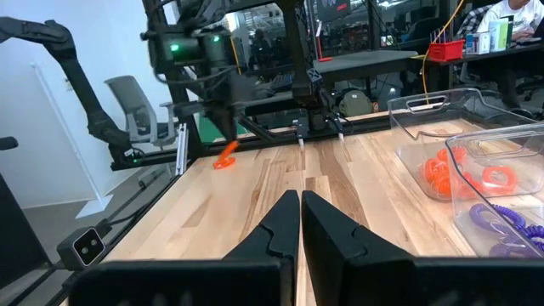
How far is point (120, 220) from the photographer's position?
0.495 meters

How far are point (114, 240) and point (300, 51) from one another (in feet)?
1.787

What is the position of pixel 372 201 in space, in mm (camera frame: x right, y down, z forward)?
(157, 74, 433)

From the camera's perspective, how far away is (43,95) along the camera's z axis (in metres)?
2.362

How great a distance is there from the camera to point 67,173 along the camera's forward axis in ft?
8.612

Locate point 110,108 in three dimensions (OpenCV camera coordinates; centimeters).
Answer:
(-166.8, -47.2, 282.8)

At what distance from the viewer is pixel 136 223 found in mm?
510

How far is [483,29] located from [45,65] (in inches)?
148.65

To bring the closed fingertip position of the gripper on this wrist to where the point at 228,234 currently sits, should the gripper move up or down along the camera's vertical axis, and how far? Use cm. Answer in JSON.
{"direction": "down", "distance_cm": 10.5}

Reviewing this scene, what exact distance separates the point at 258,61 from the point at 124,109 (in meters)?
1.688

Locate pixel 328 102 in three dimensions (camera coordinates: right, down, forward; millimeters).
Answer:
(149, -139, 741)

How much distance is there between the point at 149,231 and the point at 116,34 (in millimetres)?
3201

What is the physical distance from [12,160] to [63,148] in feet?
1.824

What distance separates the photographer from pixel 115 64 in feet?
9.541

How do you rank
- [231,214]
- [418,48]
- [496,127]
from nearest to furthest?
[231,214] → [496,127] → [418,48]

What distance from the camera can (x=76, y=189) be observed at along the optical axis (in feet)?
8.770

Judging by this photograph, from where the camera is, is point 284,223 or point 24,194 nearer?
point 284,223

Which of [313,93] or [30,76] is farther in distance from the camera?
[30,76]

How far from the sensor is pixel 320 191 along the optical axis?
49.1cm

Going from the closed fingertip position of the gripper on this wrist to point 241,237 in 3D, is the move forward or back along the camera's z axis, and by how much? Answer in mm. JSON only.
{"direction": "forward", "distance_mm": 303}

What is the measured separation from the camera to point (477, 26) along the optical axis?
2.385 metres

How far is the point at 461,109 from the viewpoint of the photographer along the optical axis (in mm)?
686

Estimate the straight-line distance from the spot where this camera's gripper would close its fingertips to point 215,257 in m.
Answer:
0.312

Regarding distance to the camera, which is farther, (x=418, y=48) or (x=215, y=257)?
(x=418, y=48)

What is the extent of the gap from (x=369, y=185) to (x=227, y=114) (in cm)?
28.4

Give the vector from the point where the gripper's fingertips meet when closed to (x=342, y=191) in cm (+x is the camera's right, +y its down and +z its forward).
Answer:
(10.9, 4.6, 36.7)

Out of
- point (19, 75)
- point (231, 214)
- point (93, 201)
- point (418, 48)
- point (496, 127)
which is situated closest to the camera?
point (231, 214)
